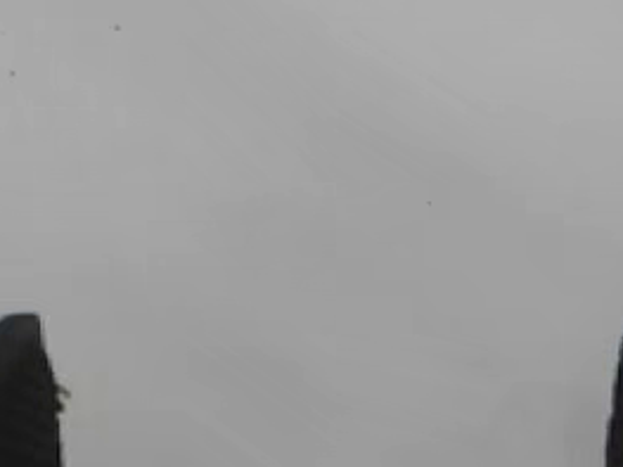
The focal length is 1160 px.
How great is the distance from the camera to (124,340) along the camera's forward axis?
352mm

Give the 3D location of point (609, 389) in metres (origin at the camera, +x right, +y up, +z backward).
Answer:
(0.089, -0.046, -0.352)

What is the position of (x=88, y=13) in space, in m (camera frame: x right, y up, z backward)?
(-0.067, 0.066, -0.345)

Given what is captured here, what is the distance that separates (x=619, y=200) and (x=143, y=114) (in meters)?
0.145

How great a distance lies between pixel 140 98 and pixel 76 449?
10.5 cm

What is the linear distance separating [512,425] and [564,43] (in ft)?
0.377

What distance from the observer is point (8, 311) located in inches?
13.84

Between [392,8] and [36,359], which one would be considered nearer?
[36,359]

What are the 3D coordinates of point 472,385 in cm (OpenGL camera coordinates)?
(4.8, -4.5, -35.3)

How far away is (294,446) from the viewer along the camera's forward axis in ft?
1.162

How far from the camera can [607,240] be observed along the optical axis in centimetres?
34.9

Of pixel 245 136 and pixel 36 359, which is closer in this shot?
pixel 36 359

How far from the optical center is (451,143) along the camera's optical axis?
34.7cm

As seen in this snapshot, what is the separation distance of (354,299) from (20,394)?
24.8 cm

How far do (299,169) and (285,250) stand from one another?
0.080ft

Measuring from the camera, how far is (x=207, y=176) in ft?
1.143

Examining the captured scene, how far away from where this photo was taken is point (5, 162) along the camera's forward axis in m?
0.348

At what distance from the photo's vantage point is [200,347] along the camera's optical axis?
13.86 inches

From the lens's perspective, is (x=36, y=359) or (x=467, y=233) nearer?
(x=36, y=359)

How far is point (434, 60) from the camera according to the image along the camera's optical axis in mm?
345

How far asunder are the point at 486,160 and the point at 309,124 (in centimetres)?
5.4
